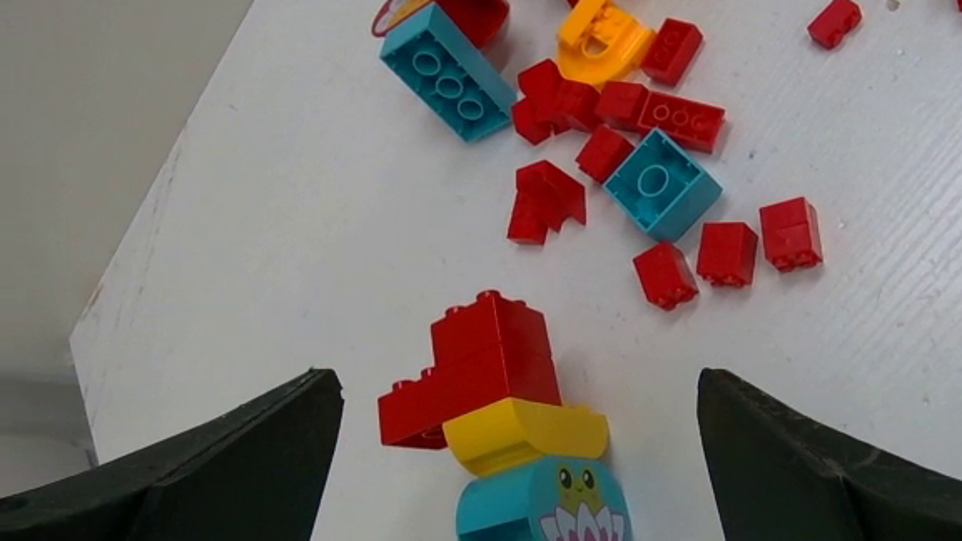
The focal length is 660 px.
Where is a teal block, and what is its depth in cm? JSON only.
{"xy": [428, 52], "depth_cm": 29.7}
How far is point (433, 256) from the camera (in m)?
0.346
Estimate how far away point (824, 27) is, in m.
0.239
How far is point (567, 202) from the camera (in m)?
0.284
